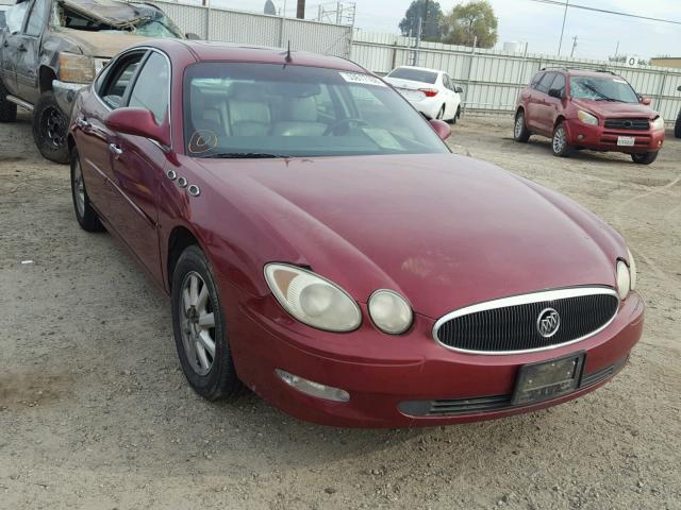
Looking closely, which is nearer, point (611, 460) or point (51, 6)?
point (611, 460)

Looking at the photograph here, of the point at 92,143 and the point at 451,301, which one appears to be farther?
the point at 92,143

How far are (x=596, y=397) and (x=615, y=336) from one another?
707 mm

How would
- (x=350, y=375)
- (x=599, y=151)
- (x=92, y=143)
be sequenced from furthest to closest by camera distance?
1. (x=599, y=151)
2. (x=92, y=143)
3. (x=350, y=375)

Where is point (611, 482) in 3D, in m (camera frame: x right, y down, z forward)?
(1.04, 0.88, 2.47)

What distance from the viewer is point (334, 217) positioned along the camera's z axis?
2.54m

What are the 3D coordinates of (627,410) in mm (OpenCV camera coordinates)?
(1334, 725, 3002)

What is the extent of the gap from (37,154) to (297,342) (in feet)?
23.4

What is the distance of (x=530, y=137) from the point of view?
16.0 meters

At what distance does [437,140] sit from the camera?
12.9 feet

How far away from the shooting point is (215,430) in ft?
8.71

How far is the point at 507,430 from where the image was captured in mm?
2777

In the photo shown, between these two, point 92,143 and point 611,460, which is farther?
point 92,143

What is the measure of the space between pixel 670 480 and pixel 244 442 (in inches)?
66.1

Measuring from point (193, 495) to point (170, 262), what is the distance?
1192mm

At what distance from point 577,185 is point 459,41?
7170 centimetres

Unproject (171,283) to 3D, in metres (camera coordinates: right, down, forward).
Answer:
(-0.81, 0.14, 3.11)

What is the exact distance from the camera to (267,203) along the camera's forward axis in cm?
257

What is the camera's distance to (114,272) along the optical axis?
4371 mm

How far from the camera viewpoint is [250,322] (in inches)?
91.4

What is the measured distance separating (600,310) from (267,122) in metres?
1.88

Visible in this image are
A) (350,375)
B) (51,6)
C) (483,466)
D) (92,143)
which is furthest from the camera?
(51,6)

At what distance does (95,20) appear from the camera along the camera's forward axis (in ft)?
26.2
